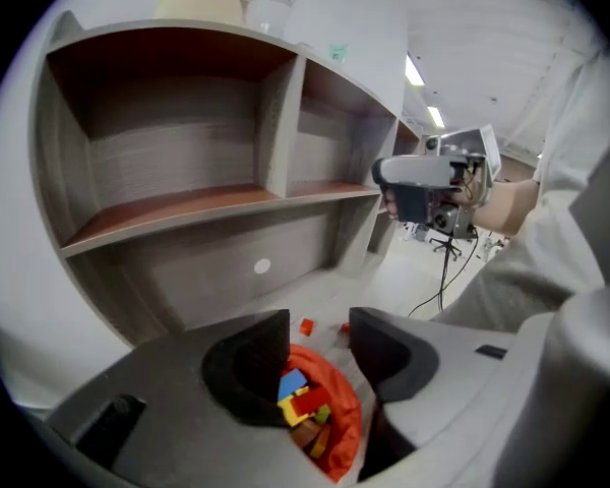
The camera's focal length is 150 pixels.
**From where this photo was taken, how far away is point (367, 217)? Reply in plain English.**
Looking through the camera, point (367, 217) is about 0.448 metres away.

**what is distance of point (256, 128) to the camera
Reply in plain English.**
Point (256, 128) appears at a camera distance of 0.232 metres.

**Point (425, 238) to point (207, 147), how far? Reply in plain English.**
The distance from point (425, 238) to point (207, 147) is 3.447 metres.

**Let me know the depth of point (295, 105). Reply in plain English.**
Point (295, 105) has a depth from the camera of 0.154 metres.

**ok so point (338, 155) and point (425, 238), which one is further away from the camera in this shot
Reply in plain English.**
When point (338, 155) and point (425, 238) are compared by camera distance, the farther is point (425, 238).

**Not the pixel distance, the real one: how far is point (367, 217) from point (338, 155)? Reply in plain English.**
distance from point (367, 217) to point (338, 155) is roughly 0.207 metres

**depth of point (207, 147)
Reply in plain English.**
From where the picture was taken, point (207, 147) is about 0.210 metres away.

